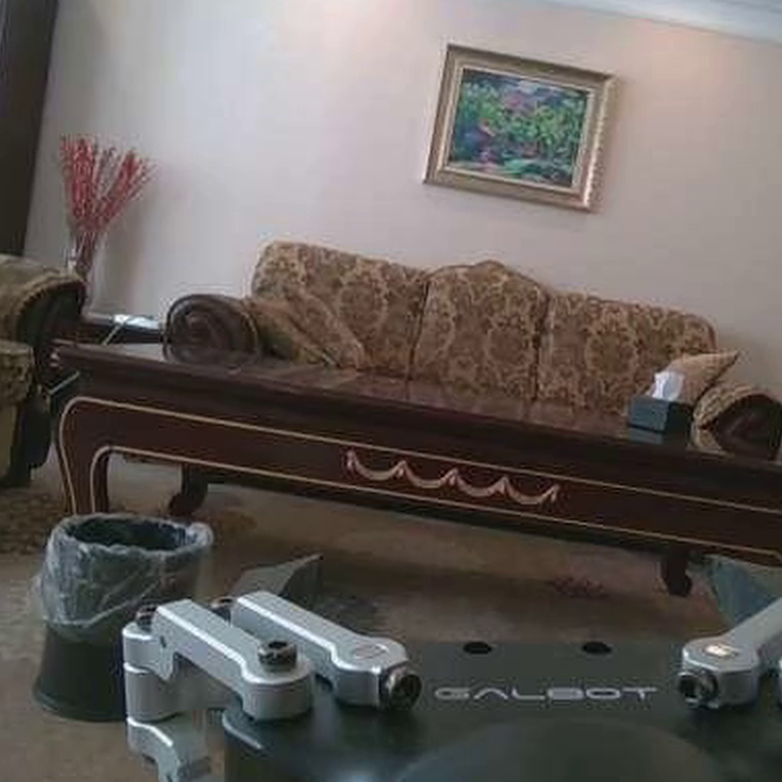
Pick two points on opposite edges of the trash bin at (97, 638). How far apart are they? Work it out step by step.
Real size ≈ 32.3 cm
Opposite edges: (71, 717), (138, 518)
Size in the image = √((138 − 71)² + (717 − 518)²) = 210 px
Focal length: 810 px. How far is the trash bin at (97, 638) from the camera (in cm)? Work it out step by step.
Depth = focal length × real size / size in the image = 810 × 32.3 / 210 = 124.6 cm
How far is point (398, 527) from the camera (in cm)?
264.2
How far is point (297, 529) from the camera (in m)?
2.41
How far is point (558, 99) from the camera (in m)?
3.67
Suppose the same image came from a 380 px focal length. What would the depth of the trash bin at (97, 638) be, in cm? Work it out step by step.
Depth = focal length × real size / size in the image = 380 × 32.3 / 210 = 58.4 cm
